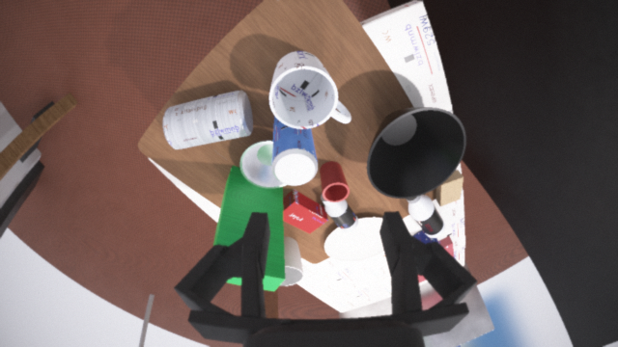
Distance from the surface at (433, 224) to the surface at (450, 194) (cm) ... 8
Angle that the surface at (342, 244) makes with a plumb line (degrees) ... 88
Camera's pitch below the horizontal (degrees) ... 51
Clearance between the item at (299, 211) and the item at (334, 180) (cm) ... 5
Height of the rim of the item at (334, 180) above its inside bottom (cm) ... 6
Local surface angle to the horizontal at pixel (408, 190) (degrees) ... 66
